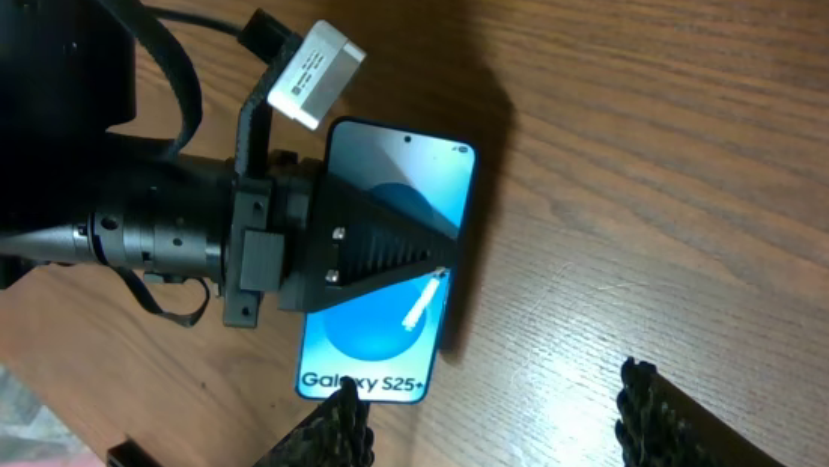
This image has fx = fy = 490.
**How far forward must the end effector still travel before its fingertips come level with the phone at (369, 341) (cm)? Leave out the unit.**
14.7

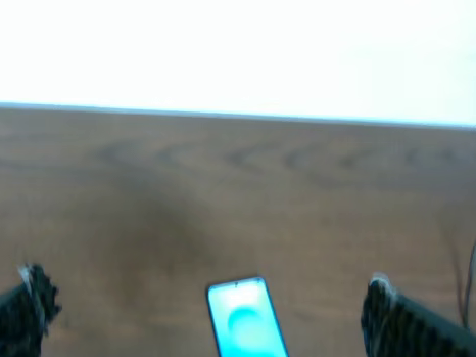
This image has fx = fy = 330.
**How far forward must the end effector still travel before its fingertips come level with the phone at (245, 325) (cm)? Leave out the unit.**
19.2

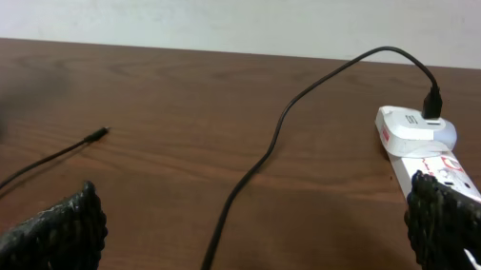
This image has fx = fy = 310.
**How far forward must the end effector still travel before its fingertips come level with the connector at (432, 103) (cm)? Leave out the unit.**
21.9

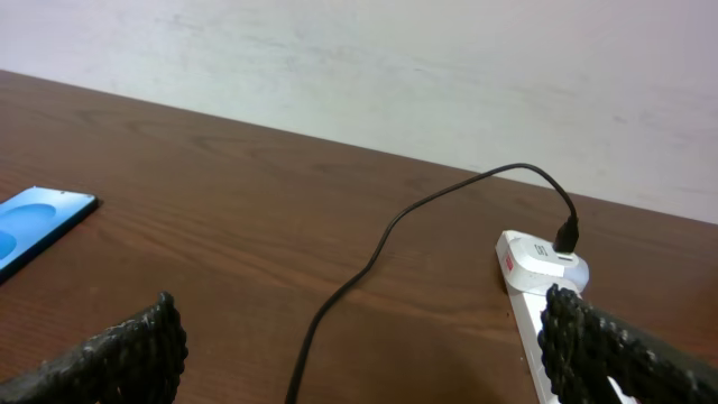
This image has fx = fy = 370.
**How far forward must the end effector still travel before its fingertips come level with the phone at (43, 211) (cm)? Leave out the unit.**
24.1

